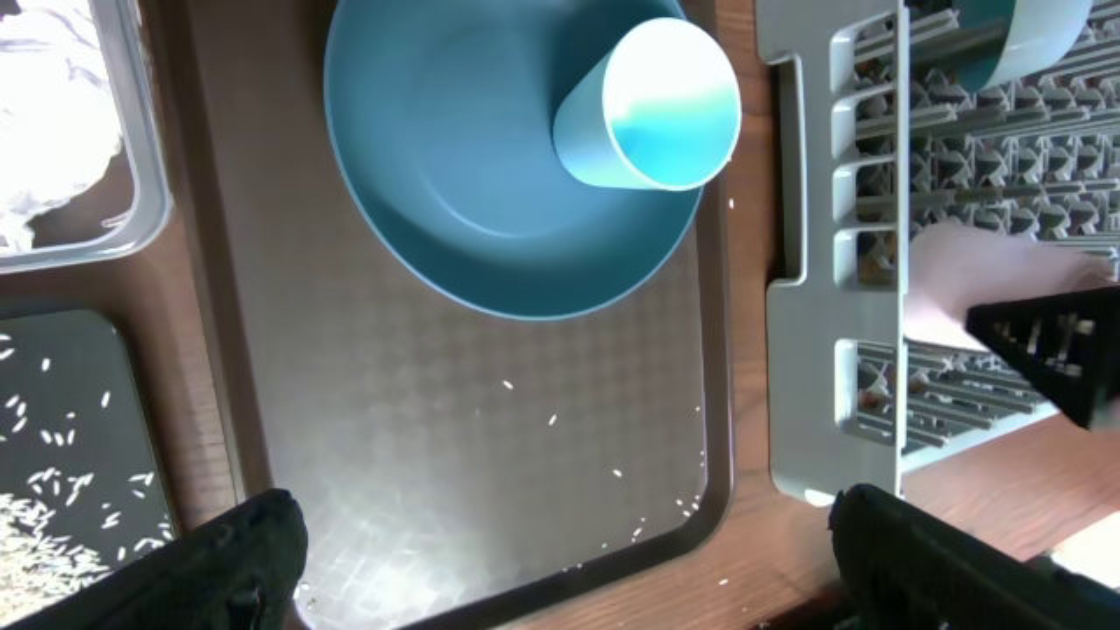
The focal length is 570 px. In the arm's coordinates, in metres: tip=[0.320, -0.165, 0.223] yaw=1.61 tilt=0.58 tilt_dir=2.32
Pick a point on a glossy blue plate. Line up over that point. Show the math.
Glossy blue plate: at (452, 70)
Where the gripper would land: (368, 342)
Offset right in the picture: about 0.044 m
Offset up in the picture: about 0.144 m
Picture right, in the arm's axes = (cos(yaw), sin(yaw)) = (cos(1.61), sin(1.61)) = (-0.039, 0.999)
Picture up, in the arm's axes = (-sin(yaw), cos(yaw)) = (-0.999, -0.039)
Move = offset right * picture right + offset up * picture up = 0.044 * (-0.039, 0.999) + 0.144 * (-0.999, -0.039) = (-0.146, 0.038) m
New position = tip + move = (0.320, -0.165) + (-0.146, 0.038) = (0.174, -0.127) m
Distance to move = sqrt((-0.146)^2 + 0.038^2) = 0.151 m
Already lined up (within 0.02 m)? 0.151 >= 0.02, so no
